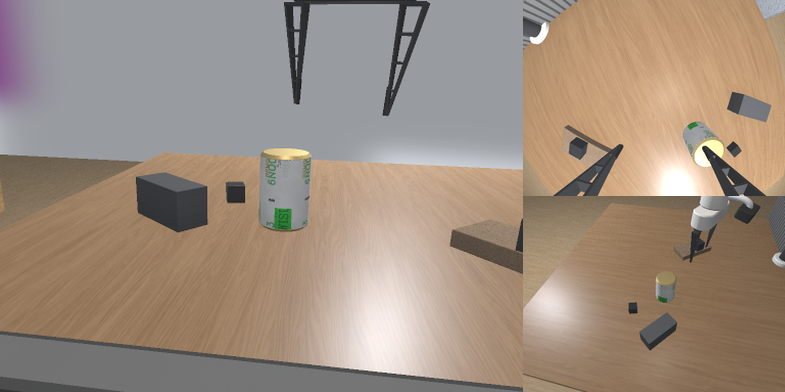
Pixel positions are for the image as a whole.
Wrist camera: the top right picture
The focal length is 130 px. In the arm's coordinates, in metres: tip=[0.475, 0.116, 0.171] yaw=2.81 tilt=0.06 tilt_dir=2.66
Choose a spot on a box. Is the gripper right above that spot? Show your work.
Box: pixel (592, 148)
Where the gripper would land: (659, 112)
Gap right in the picture ~ -0.190 m
Gap up in the picture ~ -0.103 m
Picture right, in the arm's axes = (cos(yaw), sin(yaw)) = (cos(2.81), sin(2.81)) = (-0.946, 0.326)
Picture up, in the arm's axes = (-sin(yaw), cos(yaw)) = (-0.326, -0.946)
Move = gap right * picture right + gap up * picture up = -0.190 * (-0.946, 0.326) + (-0.103) * (-0.326, -0.946) = (0.213, 0.035) m
Goal = tip + move = (0.475, 0.116) + (0.213, 0.035) = (0.688, 0.151) m
Distance to move = sqrt(0.213**2 + 0.035**2) = 0.216 m
Lined up (within 0.02 m)? 0.216 >= 0.02, so no
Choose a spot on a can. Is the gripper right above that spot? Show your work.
Can: pixel (700, 138)
Where the gripper would land: (659, 112)
Gap right in the picture ~ 0.081 m
Gap up in the picture ~ -0.029 m
Picture right, in the arm's axes = (cos(yaw), sin(yaw)) = (cos(2.81), sin(2.81)) = (-0.946, 0.326)
Picture up, in the arm's axes = (-sin(yaw), cos(yaw)) = (-0.326, -0.946)
Move = gap right * picture right + gap up * picture up = 0.081 * (-0.946, 0.326) + (-0.029) * (-0.326, -0.946) = (-0.067, 0.054) m
Goal = tip + move = (0.475, 0.116) + (-0.067, 0.054) = (0.408, 0.170) m
Distance to move = sqrt((-0.067)**2 + 0.054**2) = 0.086 m
Lined up (within 0.02 m)? 0.086 >= 0.02, so no
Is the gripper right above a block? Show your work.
Block: pixel (577, 147)
Where the gripper would land: (659, 112)
Gap right in the picture ~ -0.211 m
Gap up in the picture ~ -0.082 m
Picture right, in the arm's axes = (cos(yaw), sin(yaw)) = (cos(2.81), sin(2.81)) = (-0.946, 0.326)
Picture up, in the arm's axes = (-sin(yaw), cos(yaw)) = (-0.326, -0.946)
Move = gap right * picture right + gap up * picture up = -0.211 * (-0.946, 0.326) + (-0.082) * (-0.326, -0.946) = (0.226, 0.009) m
Goal = tip + move = (0.475, 0.116) + (0.226, 0.009) = (0.701, 0.125) m
Distance to move = sqrt(0.226**2 + 0.009**2) = 0.226 m
Lined up (within 0.02 m)? 0.226 >= 0.02, so no
